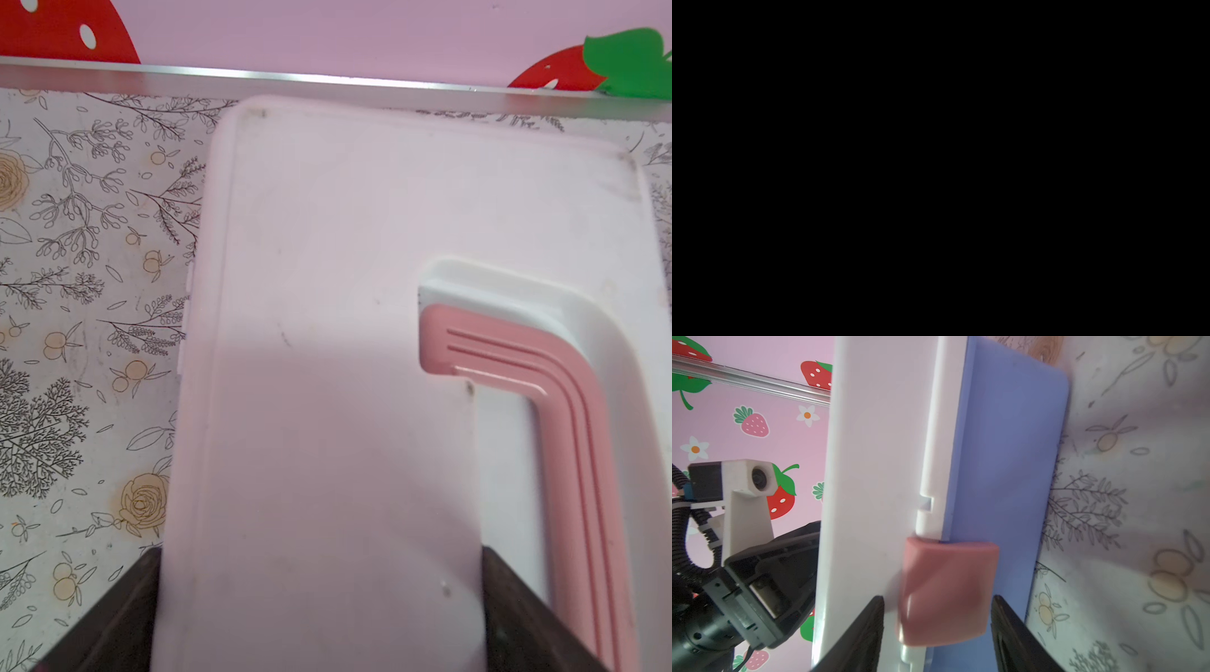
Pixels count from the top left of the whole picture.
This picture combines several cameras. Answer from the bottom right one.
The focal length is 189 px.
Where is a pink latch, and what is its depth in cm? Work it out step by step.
Pixel: (945, 591)
Opposite edges: (943, 645), (951, 543)
Span in pixels = sqrt((951 - 943)**2 + (645 - 543)**2) = 102 px
Physical span ~ 4.9 cm
Depth = focal length * physical span / span in pixels = 189 * 4.9 / 102 = 9.1 cm
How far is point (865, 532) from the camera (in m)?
0.09
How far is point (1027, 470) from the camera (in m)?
0.11
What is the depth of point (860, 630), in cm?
7.0
